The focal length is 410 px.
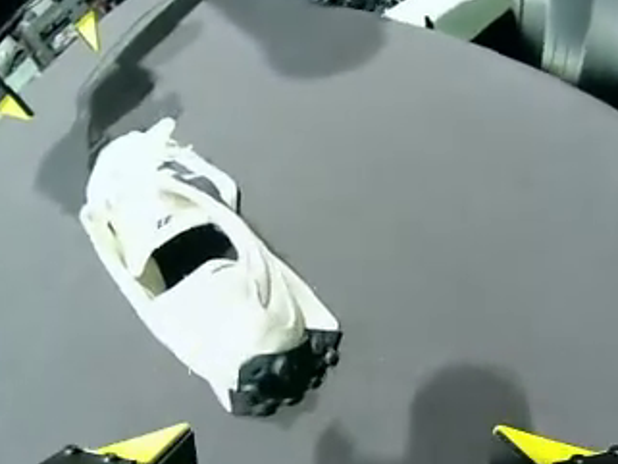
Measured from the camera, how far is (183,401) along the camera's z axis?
261mm

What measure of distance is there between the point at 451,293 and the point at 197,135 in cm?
29.4

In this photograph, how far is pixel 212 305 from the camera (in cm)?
17.9

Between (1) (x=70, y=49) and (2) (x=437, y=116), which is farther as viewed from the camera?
(1) (x=70, y=49)

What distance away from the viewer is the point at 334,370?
243mm

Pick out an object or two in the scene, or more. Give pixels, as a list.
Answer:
- shoe (191, 258)

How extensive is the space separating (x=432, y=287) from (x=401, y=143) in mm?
129

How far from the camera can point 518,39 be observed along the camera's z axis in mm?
672

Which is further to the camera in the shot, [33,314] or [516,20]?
[516,20]

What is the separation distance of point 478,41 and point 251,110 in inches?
23.03

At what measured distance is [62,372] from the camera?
30.8 cm

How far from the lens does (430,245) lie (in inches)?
10.55

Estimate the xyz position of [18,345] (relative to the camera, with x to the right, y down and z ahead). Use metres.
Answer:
(-0.318, 0.106, 0.345)

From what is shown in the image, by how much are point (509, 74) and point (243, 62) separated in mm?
294

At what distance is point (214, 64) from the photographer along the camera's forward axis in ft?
1.553

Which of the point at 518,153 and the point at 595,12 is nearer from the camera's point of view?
the point at 518,153

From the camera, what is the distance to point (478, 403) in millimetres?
206

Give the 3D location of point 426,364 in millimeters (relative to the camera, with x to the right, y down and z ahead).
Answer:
(70, 79, 228)
